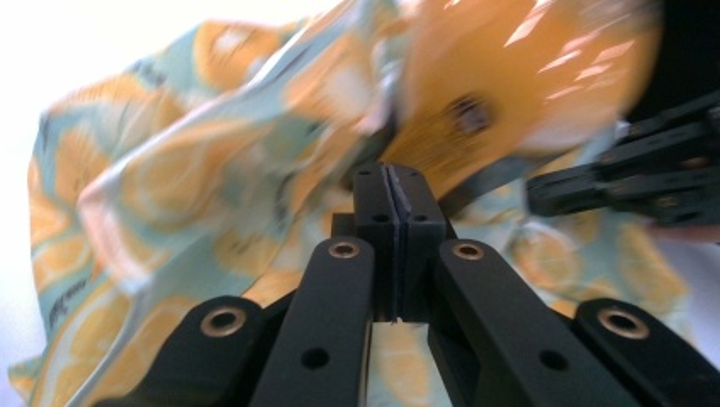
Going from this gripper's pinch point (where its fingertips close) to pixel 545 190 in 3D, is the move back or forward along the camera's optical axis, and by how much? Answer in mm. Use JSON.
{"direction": "forward", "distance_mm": 107}

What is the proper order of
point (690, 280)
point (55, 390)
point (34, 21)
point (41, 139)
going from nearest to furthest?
point (55, 390) < point (41, 139) < point (34, 21) < point (690, 280)

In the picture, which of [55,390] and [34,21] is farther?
[34,21]

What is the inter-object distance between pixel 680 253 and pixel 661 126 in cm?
11.7

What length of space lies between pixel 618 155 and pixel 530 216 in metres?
0.058

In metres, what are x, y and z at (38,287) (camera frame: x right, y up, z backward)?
(-0.123, -0.032, -0.140)

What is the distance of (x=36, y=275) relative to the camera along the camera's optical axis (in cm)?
14.1

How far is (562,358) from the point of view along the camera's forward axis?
0.050 metres

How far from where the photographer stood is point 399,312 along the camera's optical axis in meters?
0.091

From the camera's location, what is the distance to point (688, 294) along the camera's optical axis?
0.247 metres

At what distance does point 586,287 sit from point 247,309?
223 mm

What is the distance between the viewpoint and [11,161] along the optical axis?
0.157 meters

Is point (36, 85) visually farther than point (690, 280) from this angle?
No

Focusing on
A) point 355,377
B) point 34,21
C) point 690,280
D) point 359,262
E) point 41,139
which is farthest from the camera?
point 690,280

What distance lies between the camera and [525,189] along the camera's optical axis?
0.743 feet

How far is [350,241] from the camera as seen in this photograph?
8.0 cm

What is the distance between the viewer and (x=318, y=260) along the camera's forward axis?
0.074 metres

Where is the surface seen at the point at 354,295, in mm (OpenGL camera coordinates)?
(-1, -16, -64)

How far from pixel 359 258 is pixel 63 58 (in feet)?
0.679

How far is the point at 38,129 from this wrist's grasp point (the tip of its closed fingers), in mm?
168

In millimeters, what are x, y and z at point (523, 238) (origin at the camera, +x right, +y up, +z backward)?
(99, -21, -222)

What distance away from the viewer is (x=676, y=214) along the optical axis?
7.42 inches

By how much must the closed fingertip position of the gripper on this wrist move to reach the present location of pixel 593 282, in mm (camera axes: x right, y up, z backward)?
(132, -46, -111)

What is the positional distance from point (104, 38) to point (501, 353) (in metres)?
0.245

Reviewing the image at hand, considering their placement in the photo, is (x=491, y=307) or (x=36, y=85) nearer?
(x=491, y=307)

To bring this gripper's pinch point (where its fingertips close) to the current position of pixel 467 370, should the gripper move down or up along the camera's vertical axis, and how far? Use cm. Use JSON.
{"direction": "down", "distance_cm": 2.9}
